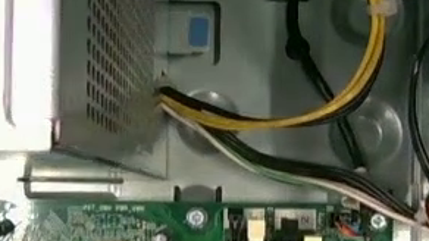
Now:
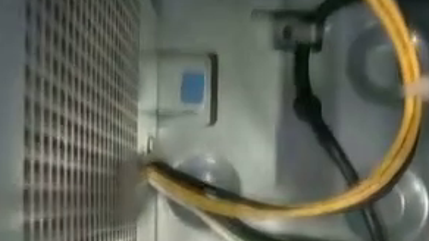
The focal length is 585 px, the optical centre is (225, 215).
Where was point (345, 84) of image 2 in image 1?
[329, 29]
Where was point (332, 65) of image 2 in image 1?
[319, 13]
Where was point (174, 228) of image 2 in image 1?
[182, 154]
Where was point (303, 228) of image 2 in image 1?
[294, 153]
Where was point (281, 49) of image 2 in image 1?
out of view
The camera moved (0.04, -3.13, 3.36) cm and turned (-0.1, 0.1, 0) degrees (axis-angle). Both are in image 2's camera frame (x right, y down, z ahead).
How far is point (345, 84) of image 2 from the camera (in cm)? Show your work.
In image 1: (329, 29)
Lens distortion: small
Corrected for the turn = (329, 29) rotated by (0.1, -0.1, 0) degrees = (328, 28)
Shift in y = 28 - 84 = -56 px
Pixels from centre = 28 - 215 = -187 px
Depth = (focal length · move down - pixels from centre · move ahead) / shift = (585 · (-3.13) - (-187) · 3.36) / (-56) = (-1831.05 - (-628.32)) / (-56) = -1202.73 / (-56) = 21.5 cm
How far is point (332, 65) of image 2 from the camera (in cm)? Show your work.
In image 1: (319, 13)
Lens distortion: small
Corrected for the turn = (319, 13) rotated by (0.1, -0.1, 0) degrees = (318, 12)
Shift in y = 12 - 65 = -53 px
Pixels from centre = 12 - 215 = -203 px
Depth = (focal length · move down - pixels from centre · move ahead) / shift = (585 · (-3.13) - (-203) · 3.36) / (-53) = (-1831.05 - (-682.08)) / (-53) = -1148.97 / (-53) = 21.7 cm
